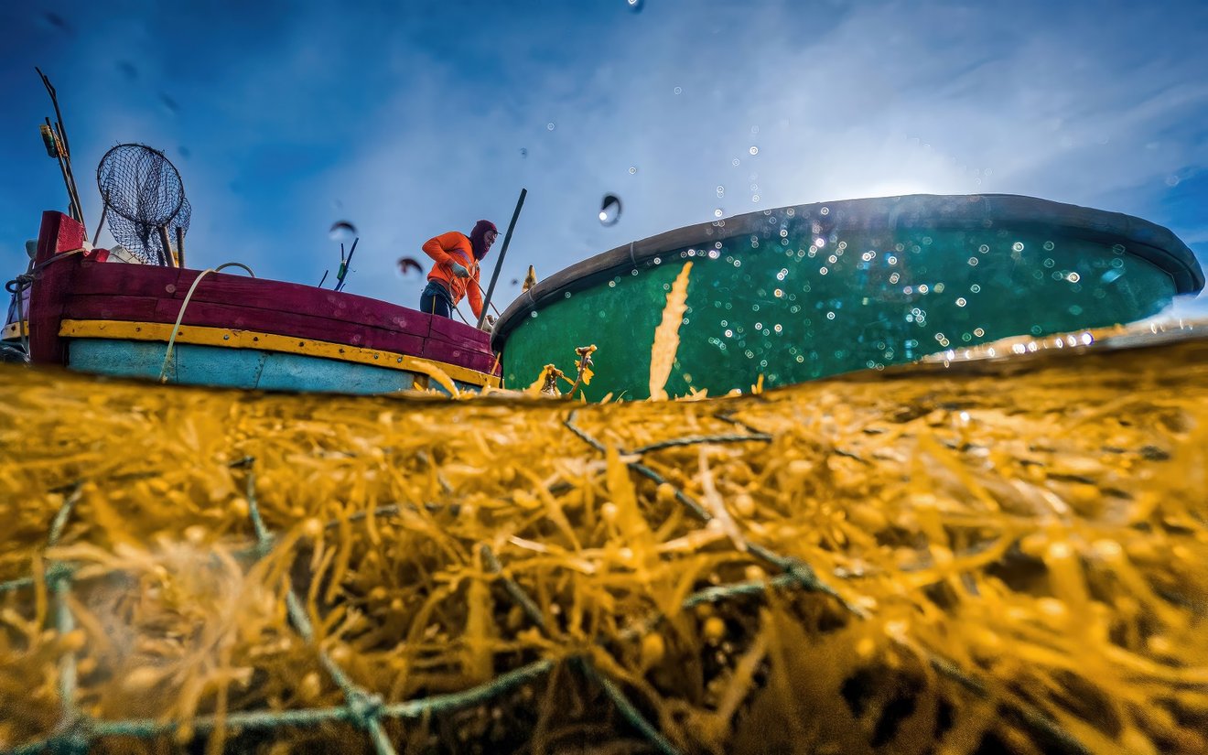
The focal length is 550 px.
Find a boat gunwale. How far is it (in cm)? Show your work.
Pixel: (882, 219)
Edges: (501, 316), (1167, 229)
Apparent size = √((1167 − 501)² + (316 − 229)²) = 672 px
Physical size ≈ 183.0 cm
Distance = focal length × physical size ÷ apparent size = 550 × 183.0 ÷ 672 = 149.8 cm
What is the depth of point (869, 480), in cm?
60.0
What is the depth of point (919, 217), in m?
1.471
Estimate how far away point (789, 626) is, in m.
0.557
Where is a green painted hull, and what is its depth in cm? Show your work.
Pixel: (842, 289)
Edges: (499, 332), (1185, 250)
Apparent size = √((1185 − 499)² + (332 − 250)²) = 691 px
Physical size ≈ 192.9 cm
Distance = focal length × physical size ÷ apparent size = 550 × 192.9 ÷ 691 = 153.5 cm
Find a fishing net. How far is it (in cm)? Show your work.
Pixel: (143, 199)
Edges: (124, 144), (163, 264)
Apparent size = √((163 − 124)² + (264 − 144)²) = 126 px
Physical size ≈ 73.0 cm
Distance = focal length × physical size ÷ apparent size = 550 × 73.0 ÷ 126 = 318.7 cm
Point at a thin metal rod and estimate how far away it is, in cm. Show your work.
Pixel: (501, 257)
Edges: (479, 328), (524, 188)
Apparent size = √((524 − 479)² + (328 − 188)²) = 147 px
Physical size ≈ 103.6 cm
Distance = focal length × physical size ÷ apparent size = 550 × 103.6 ÷ 147 = 387.6 cm
